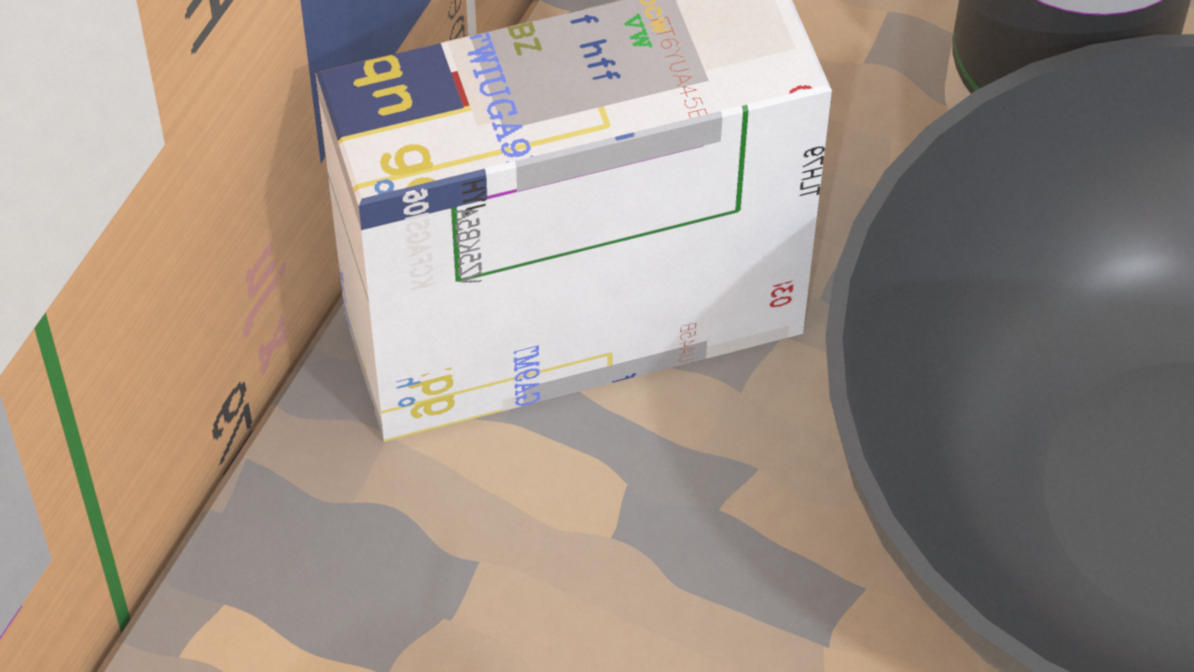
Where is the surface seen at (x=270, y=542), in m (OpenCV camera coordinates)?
(-0.061, 0.039, 0.550)

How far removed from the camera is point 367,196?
49.6 centimetres

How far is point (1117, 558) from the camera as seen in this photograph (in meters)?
0.54

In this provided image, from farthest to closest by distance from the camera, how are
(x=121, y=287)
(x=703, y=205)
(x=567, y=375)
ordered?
(x=567, y=375)
(x=703, y=205)
(x=121, y=287)

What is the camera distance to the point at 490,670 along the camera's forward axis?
0.54 meters

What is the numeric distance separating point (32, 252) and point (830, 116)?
20.9cm

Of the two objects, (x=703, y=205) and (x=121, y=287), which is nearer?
(x=121, y=287)

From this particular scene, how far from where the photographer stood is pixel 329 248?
0.57 metres

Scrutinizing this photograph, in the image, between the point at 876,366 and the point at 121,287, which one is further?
the point at 876,366

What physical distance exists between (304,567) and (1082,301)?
0.519ft

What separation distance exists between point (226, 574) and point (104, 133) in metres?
0.12

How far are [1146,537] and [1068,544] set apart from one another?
0.049ft

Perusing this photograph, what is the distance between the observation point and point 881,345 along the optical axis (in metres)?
0.54

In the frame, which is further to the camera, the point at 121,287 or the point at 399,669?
the point at 399,669

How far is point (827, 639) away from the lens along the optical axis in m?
0.54

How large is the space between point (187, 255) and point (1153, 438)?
187 millimetres

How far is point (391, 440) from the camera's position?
562 millimetres

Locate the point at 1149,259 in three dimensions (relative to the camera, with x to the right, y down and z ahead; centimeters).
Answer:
(10.8, -1.5, 57.2)

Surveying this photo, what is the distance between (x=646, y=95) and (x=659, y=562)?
93 millimetres

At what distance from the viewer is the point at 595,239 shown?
0.53m

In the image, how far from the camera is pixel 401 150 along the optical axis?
50.1 cm

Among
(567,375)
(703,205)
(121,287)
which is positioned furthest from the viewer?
(567,375)

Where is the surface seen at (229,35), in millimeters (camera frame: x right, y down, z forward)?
(-61, -50, 486)
